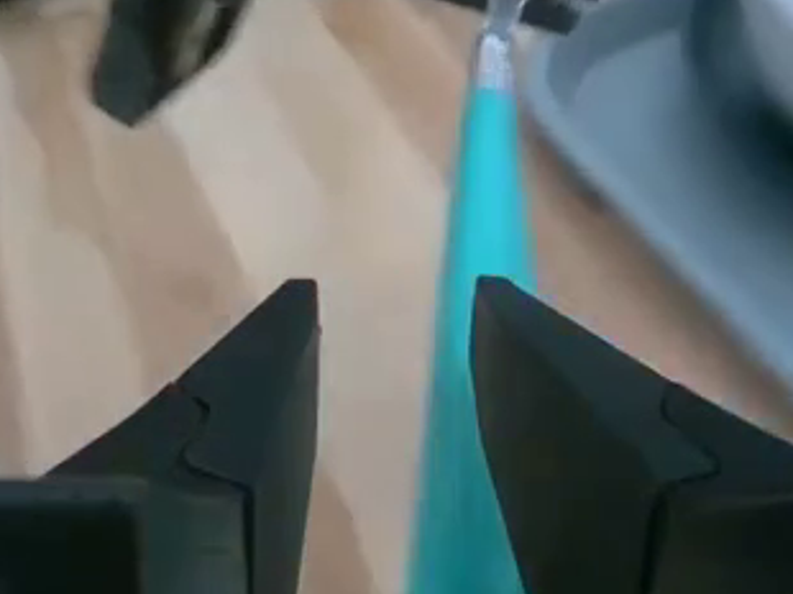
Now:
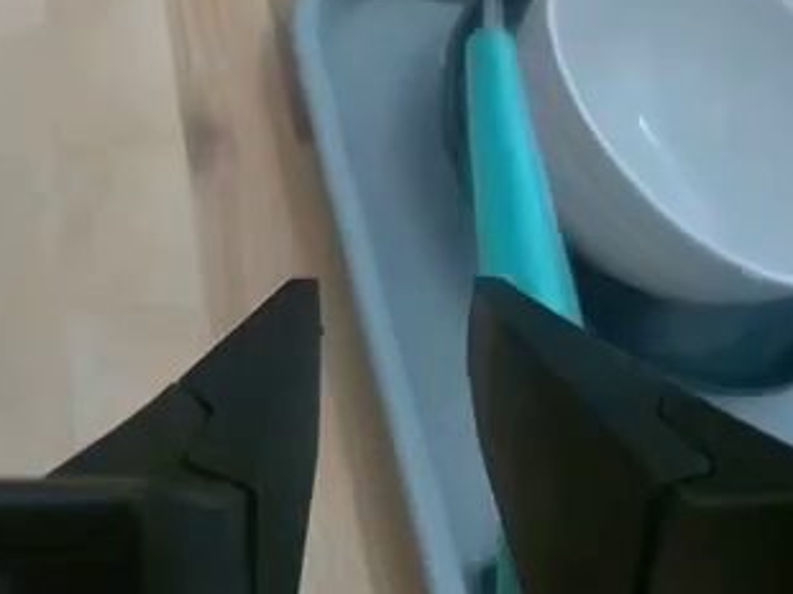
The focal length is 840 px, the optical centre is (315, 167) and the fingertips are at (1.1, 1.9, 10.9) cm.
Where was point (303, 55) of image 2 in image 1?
[559, 137]
